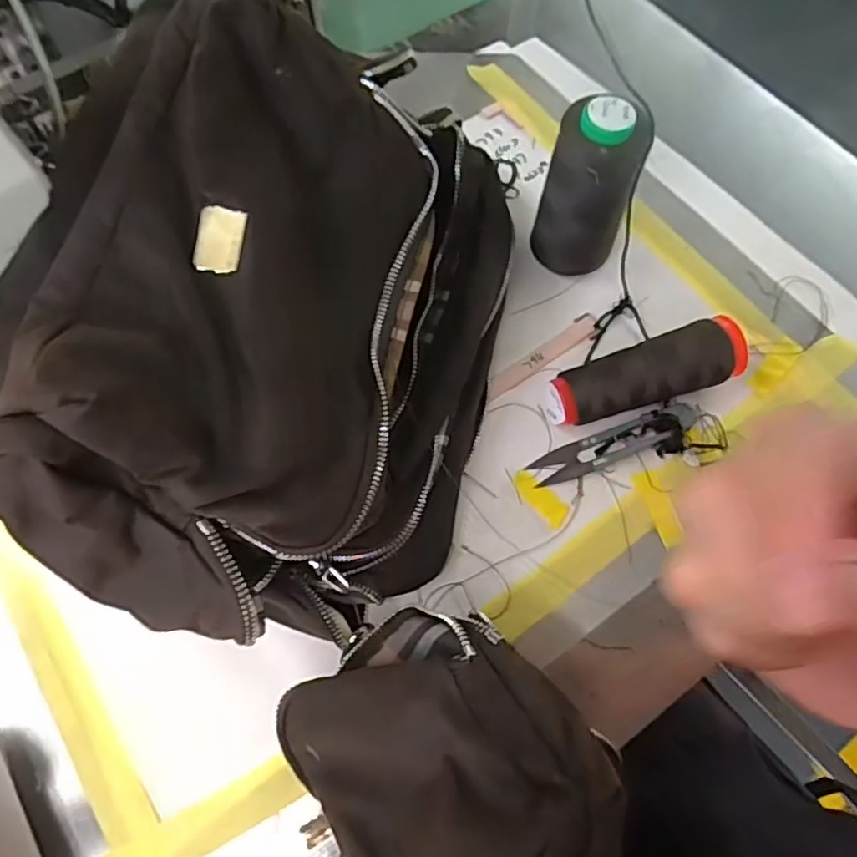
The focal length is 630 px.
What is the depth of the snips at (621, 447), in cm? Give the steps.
Endpoints: (527, 471), (701, 413)
Real size ≈ 11.1 cm
Apparent size = √((701 - 527)² + (471 - 413)²) = 183 px
Distance = focal length × real size / apparent size = 630 × 11.1 / 183 = 38.2 cm
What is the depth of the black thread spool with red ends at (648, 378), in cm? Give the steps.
Endpoints: (551, 404), (746, 340)
Real size ≈ 12.4 cm
Apparent size = √((746 - 551)² + (404 - 340)²) = 205 px
Distance = focal length × real size / apparent size = 630 × 12.4 / 205 = 38.1 cm
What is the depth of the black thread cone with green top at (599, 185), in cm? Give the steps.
Endpoints: (620, 97), (552, 273)
Real size ≈ 11.6 cm
Apparent size = √((620 - 552)² + (273 - 97)²) = 189 px
Distance = focal length × real size / apparent size = 630 × 11.6 / 189 = 38.7 cm
